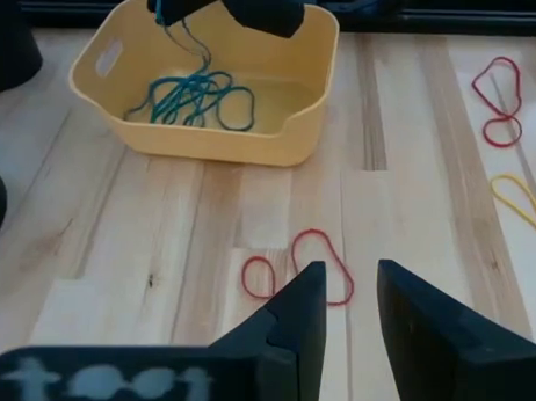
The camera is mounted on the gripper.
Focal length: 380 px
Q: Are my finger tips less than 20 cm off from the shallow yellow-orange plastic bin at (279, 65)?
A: nope
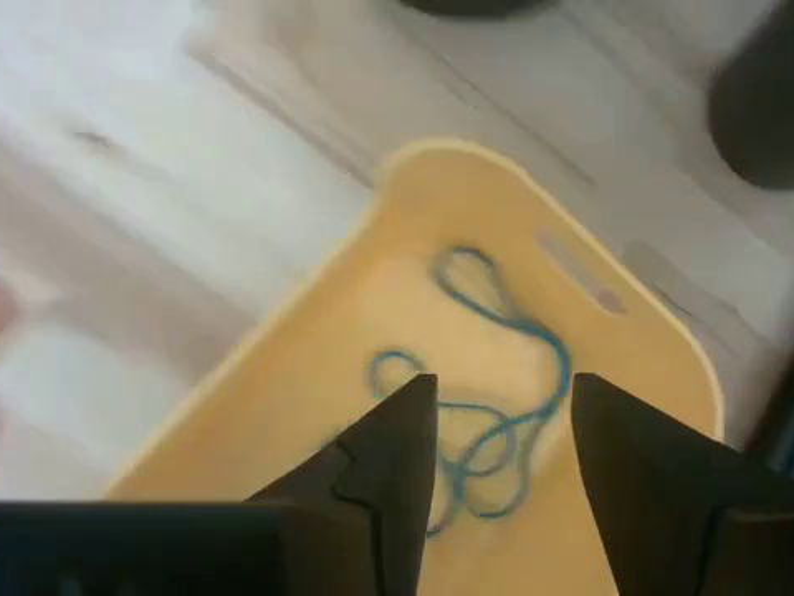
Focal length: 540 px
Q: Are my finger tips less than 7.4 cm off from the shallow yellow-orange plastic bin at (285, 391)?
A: nope
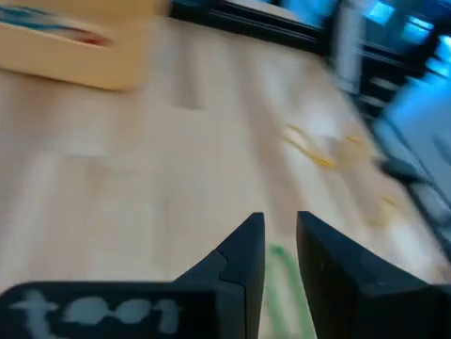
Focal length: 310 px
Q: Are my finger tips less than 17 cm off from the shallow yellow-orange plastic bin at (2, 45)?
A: nope
